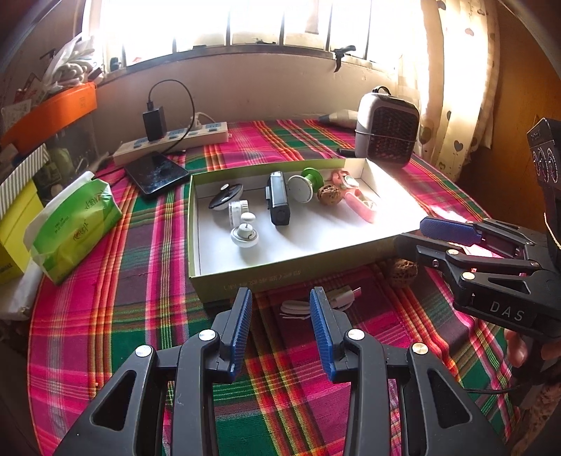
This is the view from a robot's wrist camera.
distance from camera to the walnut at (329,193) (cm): 23.1
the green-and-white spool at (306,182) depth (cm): 22.9
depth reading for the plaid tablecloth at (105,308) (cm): 14.2
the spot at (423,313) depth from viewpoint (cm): 15.6
